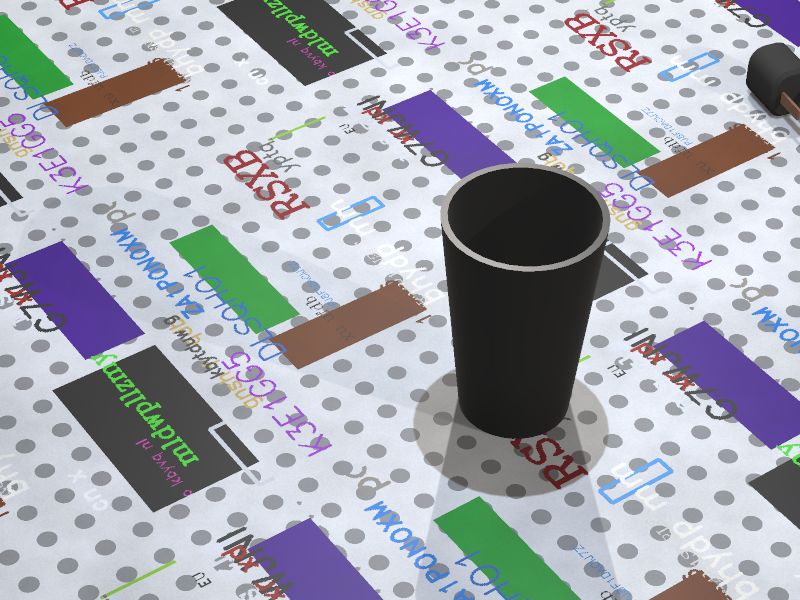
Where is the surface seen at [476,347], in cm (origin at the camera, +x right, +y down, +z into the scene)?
(3.2, 2.0, 88.8)

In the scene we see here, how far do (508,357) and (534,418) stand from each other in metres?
0.042

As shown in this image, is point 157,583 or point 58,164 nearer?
point 157,583

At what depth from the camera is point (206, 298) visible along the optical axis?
0.987 metres

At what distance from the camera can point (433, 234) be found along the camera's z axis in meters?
1.023

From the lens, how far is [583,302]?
0.875 metres

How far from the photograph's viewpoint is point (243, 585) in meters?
0.859

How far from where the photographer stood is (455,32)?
114.8 cm

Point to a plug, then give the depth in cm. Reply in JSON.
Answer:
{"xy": [775, 79], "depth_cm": 107.8}

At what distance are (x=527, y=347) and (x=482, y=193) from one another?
0.225ft

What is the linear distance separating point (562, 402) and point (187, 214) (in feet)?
0.730

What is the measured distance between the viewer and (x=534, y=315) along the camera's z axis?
2.835 ft

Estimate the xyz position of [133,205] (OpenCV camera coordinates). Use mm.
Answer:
(-128, -46, 1037)

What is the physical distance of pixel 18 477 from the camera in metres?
0.902

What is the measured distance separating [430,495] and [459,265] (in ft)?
0.335

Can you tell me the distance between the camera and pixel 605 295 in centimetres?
99.2

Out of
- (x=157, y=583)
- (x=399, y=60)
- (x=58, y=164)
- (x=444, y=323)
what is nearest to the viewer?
(x=157, y=583)

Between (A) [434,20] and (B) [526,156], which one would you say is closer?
(B) [526,156]
